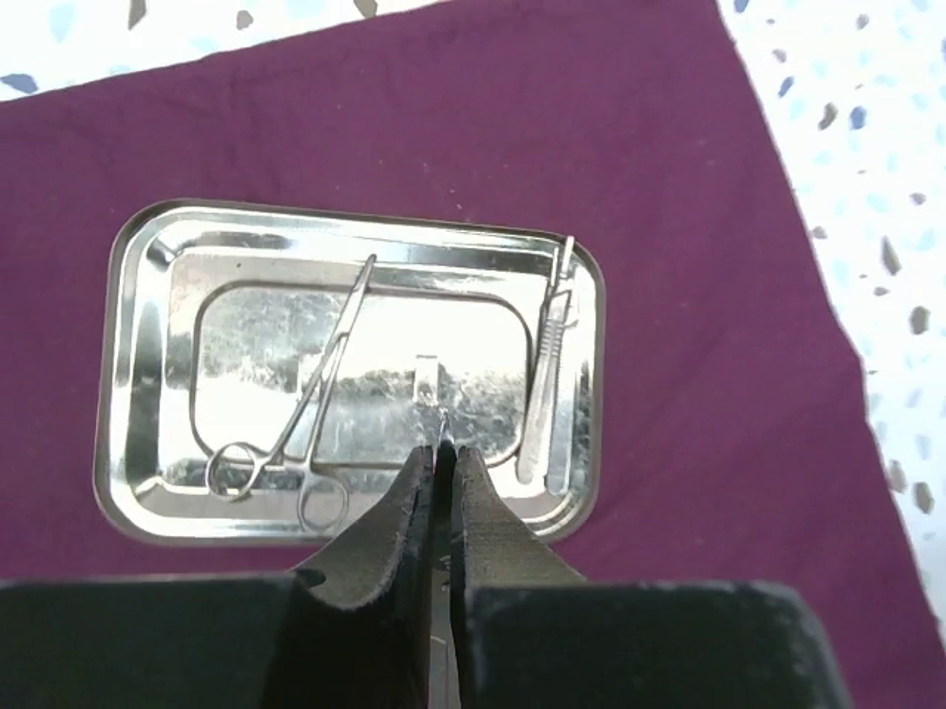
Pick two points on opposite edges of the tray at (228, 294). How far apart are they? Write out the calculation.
Real size ≈ 25.2 cm
Edges: (104, 366), (601, 397)
Size in the image = √((601 - 104)² + (397 - 366)²) = 498 px
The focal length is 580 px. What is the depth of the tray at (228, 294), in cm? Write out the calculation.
Distance = focal length · real size / size in the image = 580 · 25.2 / 498 = 29.3 cm
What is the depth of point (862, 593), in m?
0.346
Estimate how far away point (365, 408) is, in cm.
29.8
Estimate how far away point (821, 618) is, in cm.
34.0
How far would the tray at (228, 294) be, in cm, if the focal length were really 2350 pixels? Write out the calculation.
Distance = focal length · real size / size in the image = 2350 · 25.2 / 498 = 118.9 cm
